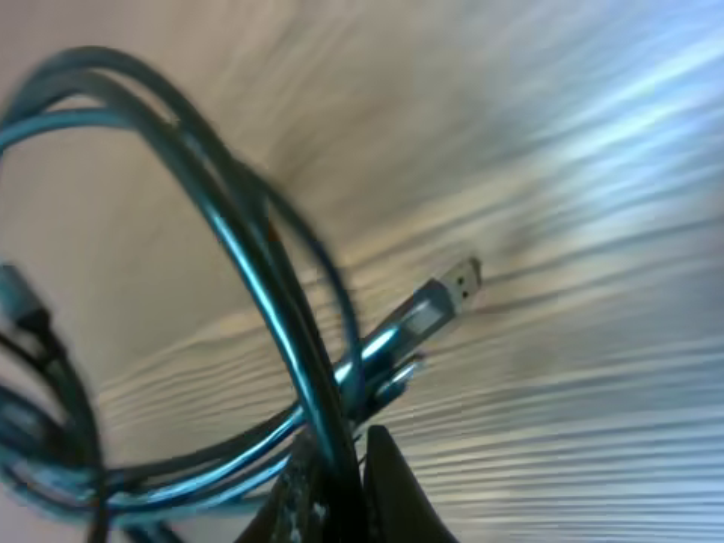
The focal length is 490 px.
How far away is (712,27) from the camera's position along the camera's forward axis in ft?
0.38

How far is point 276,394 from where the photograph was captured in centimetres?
23.9

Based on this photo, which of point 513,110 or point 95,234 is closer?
point 513,110

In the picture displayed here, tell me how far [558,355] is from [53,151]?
0.34m

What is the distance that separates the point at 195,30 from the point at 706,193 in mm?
215

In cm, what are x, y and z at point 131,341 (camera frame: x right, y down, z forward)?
(-14.9, 4.5, 31.6)

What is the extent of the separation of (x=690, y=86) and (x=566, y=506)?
0.432 ft

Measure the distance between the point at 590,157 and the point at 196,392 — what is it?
0.24 meters

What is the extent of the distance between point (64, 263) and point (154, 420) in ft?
0.45

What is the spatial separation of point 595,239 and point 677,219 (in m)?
0.02

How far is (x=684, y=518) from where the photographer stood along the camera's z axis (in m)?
0.14

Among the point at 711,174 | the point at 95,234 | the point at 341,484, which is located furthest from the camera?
the point at 95,234

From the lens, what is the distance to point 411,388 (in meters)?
0.19

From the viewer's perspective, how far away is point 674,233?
0.13 m

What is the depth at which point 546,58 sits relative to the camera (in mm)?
140

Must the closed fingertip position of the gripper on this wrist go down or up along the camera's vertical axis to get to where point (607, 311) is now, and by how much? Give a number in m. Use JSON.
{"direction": "up", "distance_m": 0.023}

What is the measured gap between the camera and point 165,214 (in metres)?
0.27

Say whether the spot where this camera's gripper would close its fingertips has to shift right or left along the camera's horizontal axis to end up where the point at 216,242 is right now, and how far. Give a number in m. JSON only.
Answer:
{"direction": "left", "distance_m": 0.072}

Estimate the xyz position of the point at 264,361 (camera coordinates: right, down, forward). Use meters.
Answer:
(-0.048, 0.044, 0.240)

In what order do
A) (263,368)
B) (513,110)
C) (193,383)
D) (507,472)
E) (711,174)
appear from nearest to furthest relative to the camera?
(711,174), (513,110), (507,472), (263,368), (193,383)

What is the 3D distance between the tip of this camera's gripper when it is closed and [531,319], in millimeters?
85

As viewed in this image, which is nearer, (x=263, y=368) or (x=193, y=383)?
(x=263, y=368)

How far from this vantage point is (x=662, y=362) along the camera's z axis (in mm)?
137

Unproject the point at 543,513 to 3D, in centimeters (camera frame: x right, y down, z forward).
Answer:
(6.2, 8.3, 16.7)

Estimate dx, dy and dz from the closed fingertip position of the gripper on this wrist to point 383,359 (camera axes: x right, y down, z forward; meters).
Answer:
(0.006, -0.010, 0.039)

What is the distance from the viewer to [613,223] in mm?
138

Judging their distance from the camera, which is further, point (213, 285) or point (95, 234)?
point (95, 234)
